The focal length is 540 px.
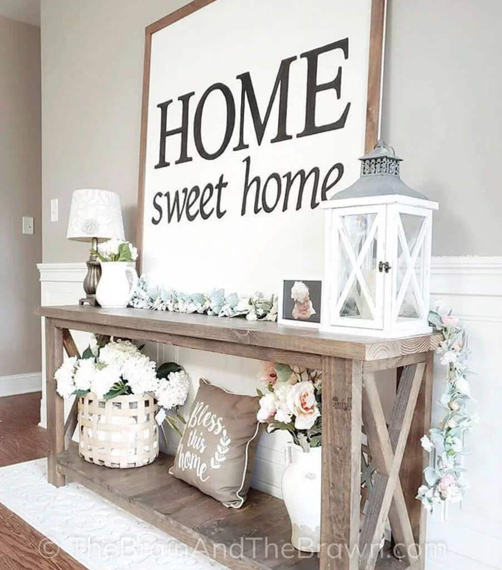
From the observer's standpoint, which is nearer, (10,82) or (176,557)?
(176,557)

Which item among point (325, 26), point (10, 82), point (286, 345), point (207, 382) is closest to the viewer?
point (286, 345)

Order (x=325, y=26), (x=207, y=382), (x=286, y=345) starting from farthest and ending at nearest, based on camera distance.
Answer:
1. (x=207, y=382)
2. (x=325, y=26)
3. (x=286, y=345)

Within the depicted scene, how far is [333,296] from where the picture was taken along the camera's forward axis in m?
1.24

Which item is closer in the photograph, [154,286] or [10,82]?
[154,286]

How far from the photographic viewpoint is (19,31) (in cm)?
376

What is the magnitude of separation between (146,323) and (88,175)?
1283 millimetres

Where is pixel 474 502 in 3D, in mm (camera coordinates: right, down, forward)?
(539, 527, 1319)

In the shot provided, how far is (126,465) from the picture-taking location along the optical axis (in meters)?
1.94

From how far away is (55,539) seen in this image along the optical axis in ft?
5.60

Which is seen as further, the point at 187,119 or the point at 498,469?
the point at 187,119

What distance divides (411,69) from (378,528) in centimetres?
112

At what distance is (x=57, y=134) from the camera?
2795 mm

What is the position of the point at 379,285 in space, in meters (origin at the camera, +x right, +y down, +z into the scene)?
(0.27, 0.00, 1.16)

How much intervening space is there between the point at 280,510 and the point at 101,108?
1.90 m

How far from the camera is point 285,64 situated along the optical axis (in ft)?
5.44

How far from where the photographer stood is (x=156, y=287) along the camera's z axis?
2.12m

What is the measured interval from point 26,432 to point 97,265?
128cm

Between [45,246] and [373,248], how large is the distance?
220cm

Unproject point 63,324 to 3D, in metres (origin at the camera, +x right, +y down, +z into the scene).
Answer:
(-0.71, 0.15, 2.05)

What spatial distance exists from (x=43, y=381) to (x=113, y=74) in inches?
70.4

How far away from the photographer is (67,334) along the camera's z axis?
7.23ft

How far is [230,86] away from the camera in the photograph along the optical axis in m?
1.84
